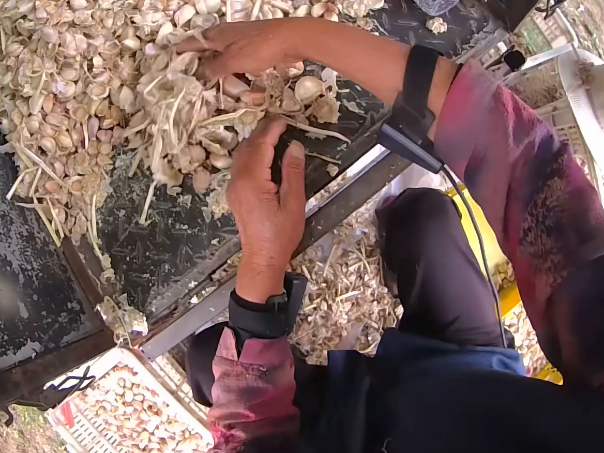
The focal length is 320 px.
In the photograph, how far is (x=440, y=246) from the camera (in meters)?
0.36

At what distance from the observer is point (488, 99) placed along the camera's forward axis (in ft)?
0.60

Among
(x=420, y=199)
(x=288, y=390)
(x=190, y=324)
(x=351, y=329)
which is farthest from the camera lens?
(x=351, y=329)

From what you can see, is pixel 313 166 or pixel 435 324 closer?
pixel 313 166

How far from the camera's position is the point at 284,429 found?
28.2 centimetres

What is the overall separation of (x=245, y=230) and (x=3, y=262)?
26.5 centimetres

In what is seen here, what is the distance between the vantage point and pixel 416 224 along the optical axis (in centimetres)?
37.6

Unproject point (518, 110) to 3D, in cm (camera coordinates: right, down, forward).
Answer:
(16.1, -8.3, 18.1)

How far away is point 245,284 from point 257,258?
1.15 inches

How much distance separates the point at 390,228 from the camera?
41.8cm

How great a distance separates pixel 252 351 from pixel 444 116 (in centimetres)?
25.8

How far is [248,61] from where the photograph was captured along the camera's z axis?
24.4 centimetres

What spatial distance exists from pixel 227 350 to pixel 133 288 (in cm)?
15.3

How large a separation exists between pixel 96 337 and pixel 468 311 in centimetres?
46.7

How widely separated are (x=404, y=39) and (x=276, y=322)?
0.35m

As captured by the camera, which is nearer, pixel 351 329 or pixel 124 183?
pixel 124 183

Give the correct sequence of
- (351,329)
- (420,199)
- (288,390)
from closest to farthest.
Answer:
(288,390) < (420,199) < (351,329)

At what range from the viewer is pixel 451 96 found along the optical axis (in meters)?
0.20

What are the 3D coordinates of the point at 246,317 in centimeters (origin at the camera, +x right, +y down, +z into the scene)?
(-5.0, 8.4, 28.3)

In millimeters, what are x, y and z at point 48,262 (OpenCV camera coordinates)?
(-299, 42, 288)

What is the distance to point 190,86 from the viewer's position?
10.76 inches

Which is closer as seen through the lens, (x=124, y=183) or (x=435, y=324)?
(x=124, y=183)

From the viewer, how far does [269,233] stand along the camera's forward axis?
271 millimetres
